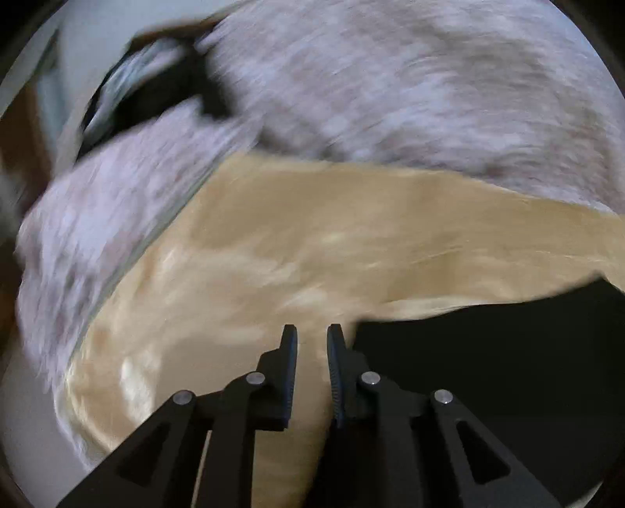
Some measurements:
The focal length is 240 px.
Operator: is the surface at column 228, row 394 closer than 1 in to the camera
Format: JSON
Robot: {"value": false}
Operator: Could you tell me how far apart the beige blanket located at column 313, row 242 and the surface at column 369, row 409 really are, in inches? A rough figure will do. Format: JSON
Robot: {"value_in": 8}
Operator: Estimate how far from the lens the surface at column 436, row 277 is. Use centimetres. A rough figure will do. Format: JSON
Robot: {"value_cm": 19}
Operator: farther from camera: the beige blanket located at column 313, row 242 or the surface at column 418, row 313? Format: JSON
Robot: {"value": "beige blanket located at column 313, row 242"}
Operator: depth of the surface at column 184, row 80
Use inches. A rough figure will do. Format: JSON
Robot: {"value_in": 12}
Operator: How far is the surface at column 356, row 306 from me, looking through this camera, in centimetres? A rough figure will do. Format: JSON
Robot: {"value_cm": 18}
